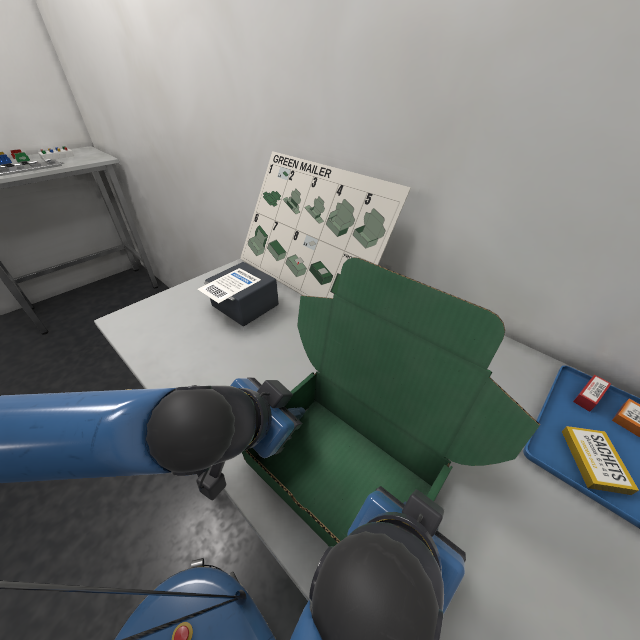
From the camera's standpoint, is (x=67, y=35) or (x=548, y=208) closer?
(x=548, y=208)

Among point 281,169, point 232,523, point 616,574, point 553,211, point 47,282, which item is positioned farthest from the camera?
point 47,282

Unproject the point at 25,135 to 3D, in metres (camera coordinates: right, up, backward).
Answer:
(-1.680, 1.052, -1.807)

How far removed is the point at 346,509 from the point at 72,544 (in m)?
1.275

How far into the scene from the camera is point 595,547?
1.282 feet

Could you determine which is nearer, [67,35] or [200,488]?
[200,488]

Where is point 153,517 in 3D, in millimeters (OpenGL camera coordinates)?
(-625, -742, -1190)

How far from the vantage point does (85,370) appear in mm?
1736

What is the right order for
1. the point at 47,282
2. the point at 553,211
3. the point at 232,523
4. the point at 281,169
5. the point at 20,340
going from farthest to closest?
the point at 47,282, the point at 20,340, the point at 232,523, the point at 281,169, the point at 553,211

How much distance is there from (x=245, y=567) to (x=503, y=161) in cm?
135.9

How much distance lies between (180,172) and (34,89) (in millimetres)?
1211

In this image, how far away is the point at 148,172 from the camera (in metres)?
1.632

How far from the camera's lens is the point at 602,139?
1.485 ft

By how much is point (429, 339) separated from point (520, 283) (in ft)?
1.259

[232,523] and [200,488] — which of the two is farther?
[232,523]

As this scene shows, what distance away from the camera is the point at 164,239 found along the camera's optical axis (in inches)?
76.20

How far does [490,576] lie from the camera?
0.368m

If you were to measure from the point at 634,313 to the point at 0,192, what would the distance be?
280.6cm

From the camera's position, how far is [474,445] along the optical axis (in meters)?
0.368

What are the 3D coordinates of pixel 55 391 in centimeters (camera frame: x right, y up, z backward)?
(-135.8, -36.7, -162.7)

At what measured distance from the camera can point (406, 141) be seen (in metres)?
0.646

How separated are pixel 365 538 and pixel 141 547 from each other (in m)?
1.309

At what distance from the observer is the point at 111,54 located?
4.362ft
